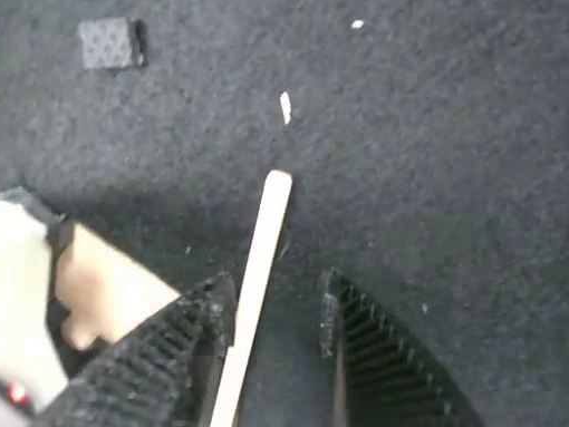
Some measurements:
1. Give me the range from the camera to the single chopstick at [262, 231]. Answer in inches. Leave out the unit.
4.8
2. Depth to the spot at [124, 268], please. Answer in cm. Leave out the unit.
12.9
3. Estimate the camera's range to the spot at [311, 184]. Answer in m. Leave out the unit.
0.119
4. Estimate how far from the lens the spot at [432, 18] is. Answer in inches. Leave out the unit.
4.2
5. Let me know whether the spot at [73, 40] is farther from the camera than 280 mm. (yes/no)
No
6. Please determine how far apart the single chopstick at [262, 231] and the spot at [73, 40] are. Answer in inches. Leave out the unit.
2.4
